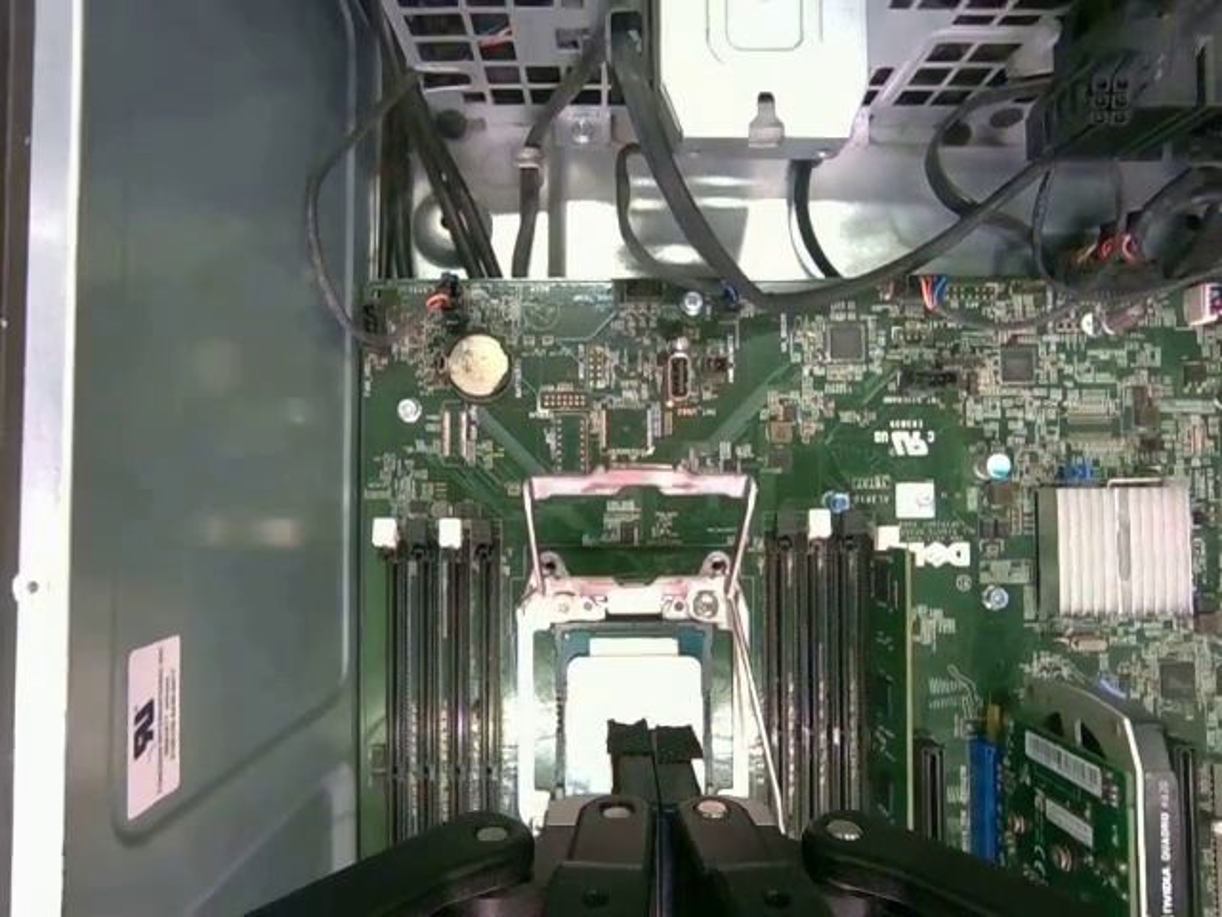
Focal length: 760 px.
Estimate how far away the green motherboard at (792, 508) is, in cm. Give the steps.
Real span ~ 16.9 cm
Endpoints: (783, 819), (799, 315)
Span in the image = sqrt((799 - 783)**2 + (819 - 315)**2) = 504 px
Depth = focal length * real span / span in the image = 760 * 16.9 / 504 = 25.5 cm
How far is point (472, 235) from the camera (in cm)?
26.7
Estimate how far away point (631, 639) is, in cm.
24.5
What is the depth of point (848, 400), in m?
0.255
